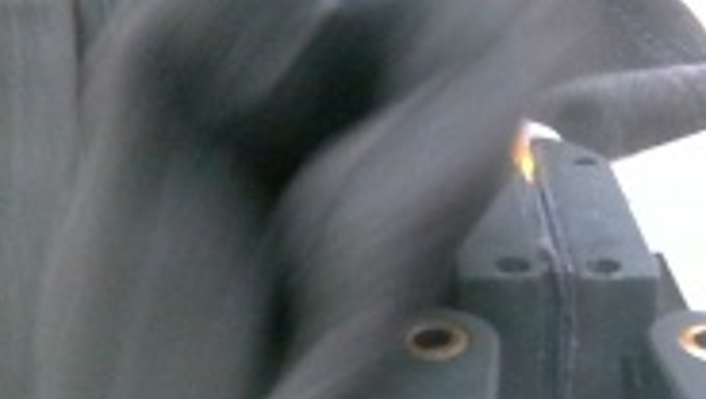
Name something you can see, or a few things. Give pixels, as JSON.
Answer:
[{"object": "garment", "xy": [443, 82]}]

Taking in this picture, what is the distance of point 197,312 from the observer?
0.286ft

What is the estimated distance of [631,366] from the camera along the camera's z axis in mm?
75

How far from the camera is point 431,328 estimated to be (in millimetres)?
76

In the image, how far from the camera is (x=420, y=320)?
0.254ft

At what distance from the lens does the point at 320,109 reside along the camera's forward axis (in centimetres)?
9.2

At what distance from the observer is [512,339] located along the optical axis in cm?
8.0
